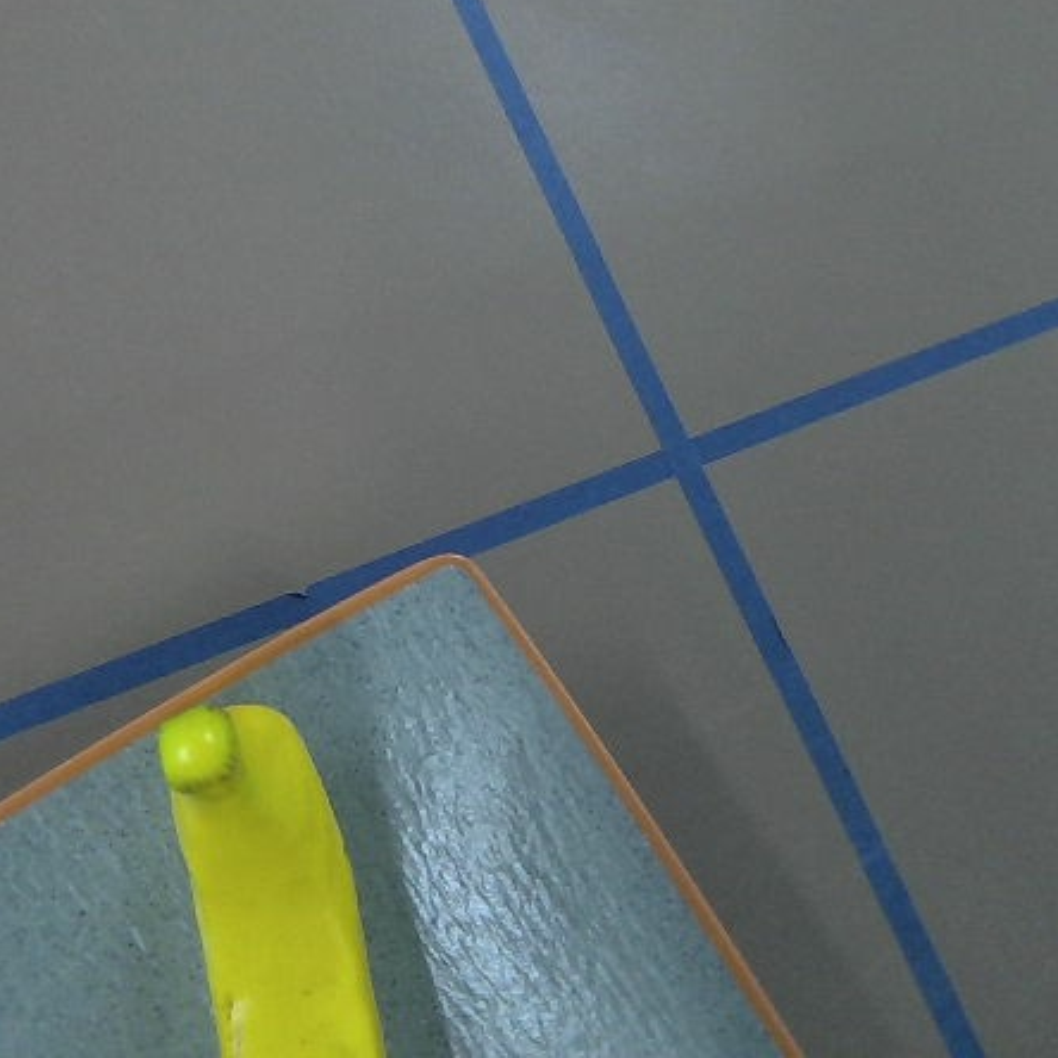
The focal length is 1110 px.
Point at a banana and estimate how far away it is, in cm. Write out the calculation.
Position in the image: (272, 880)
Endpoints: (197, 901), (349, 870)
Size in the image = sqrt((349 - 197)^2 + (901 - 870)^2) = 155 px
Physical size: about 3.2 cm
Distance from the camera = focal length * physical size / size in the image = 1110 * 3.2 / 155 = 22.9 cm
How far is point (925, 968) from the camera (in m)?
0.342
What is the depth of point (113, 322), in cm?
35.7
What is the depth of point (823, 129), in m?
0.415
